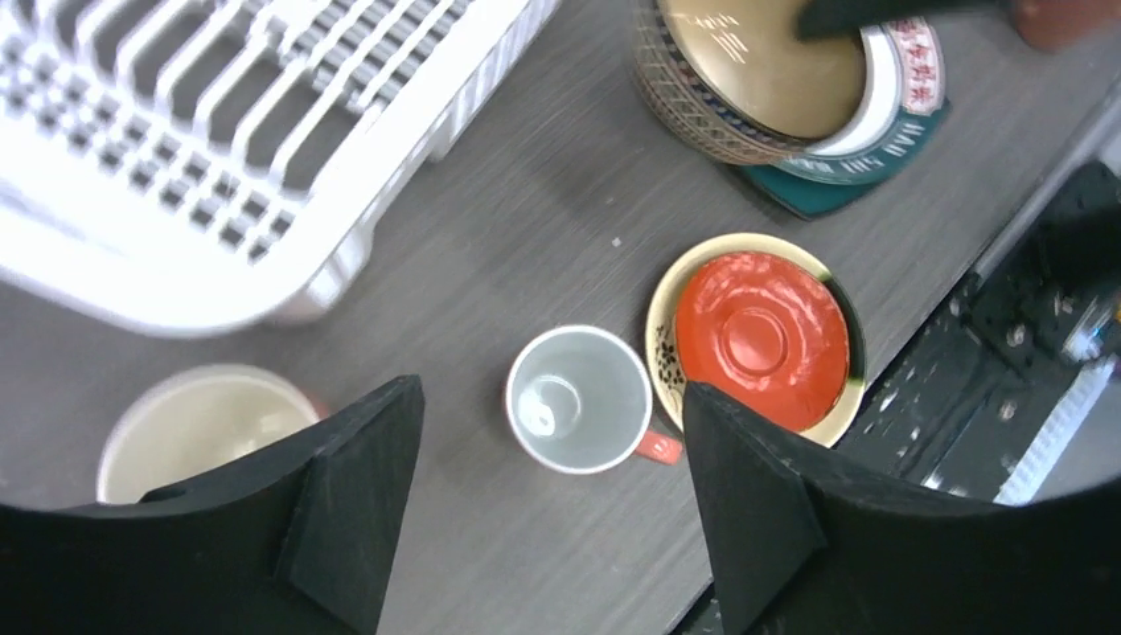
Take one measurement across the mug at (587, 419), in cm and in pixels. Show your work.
True size ≈ 6.8 cm
Opposite edges: (547, 333), (610, 467)
Size in the image = √((610 − 547)² + (467 − 333)²) = 148 px
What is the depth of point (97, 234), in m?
0.304
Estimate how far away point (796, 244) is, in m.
0.403
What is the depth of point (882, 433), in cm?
38.4
